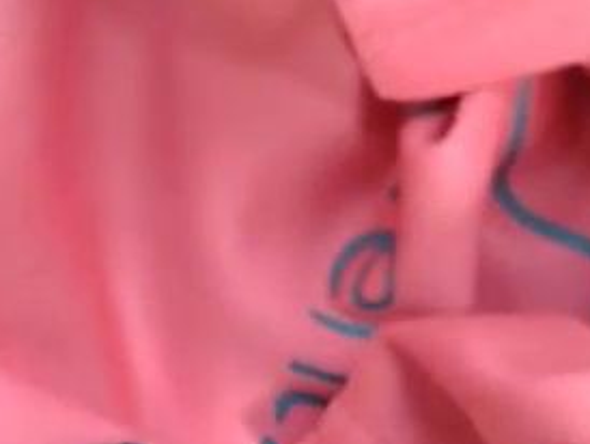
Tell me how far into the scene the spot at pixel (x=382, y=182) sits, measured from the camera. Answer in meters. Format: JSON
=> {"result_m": 0.140}
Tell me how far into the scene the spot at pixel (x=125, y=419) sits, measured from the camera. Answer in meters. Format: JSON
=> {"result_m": 0.132}
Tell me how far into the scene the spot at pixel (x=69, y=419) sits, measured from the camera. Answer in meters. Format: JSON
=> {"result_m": 0.130}
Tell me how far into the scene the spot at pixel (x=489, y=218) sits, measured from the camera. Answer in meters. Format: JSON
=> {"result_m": 0.138}
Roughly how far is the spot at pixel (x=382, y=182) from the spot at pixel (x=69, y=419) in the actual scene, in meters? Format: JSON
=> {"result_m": 0.055}
